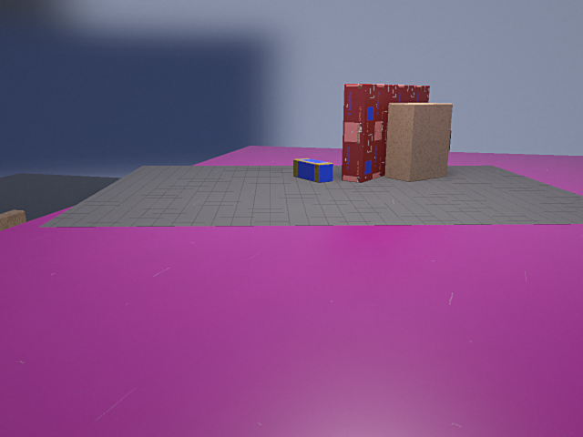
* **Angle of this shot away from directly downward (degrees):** 76
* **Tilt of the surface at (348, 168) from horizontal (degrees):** 90
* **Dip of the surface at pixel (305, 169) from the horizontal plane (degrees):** 90
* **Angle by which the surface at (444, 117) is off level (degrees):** 90
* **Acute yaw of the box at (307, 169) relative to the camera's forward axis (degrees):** 34
